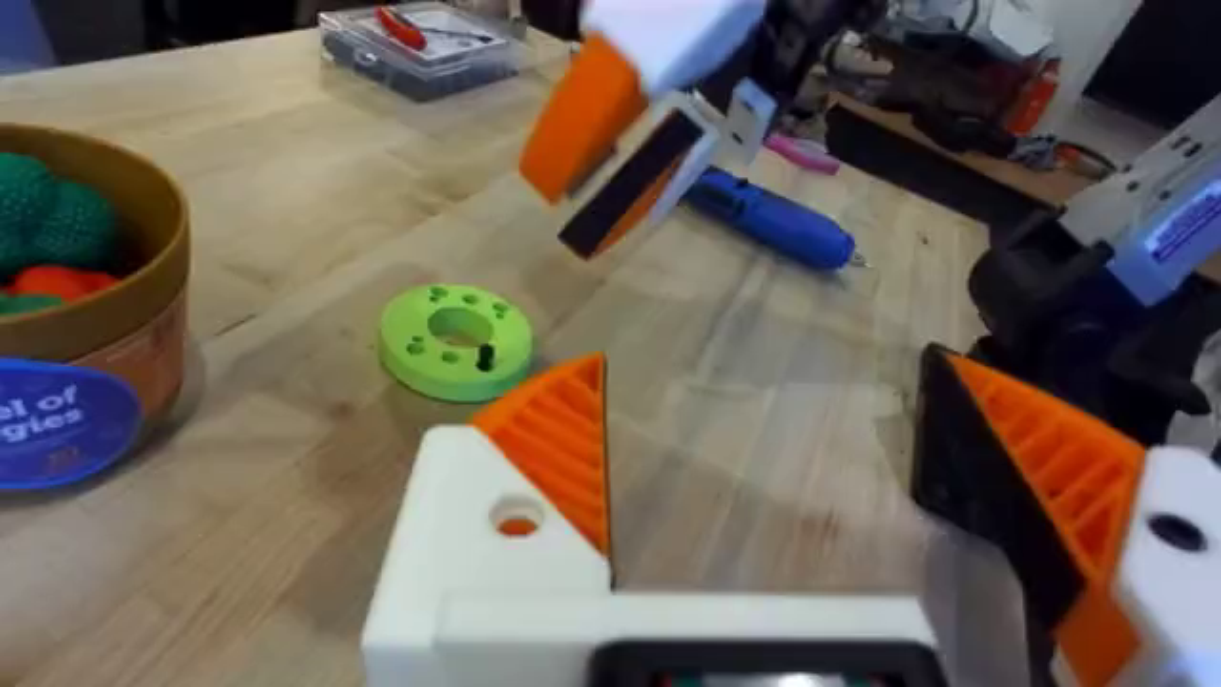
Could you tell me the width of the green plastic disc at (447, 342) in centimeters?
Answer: 8.4 cm
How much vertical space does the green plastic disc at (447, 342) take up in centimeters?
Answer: 2.3 cm
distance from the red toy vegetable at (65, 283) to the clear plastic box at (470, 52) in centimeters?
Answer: 53.0 cm
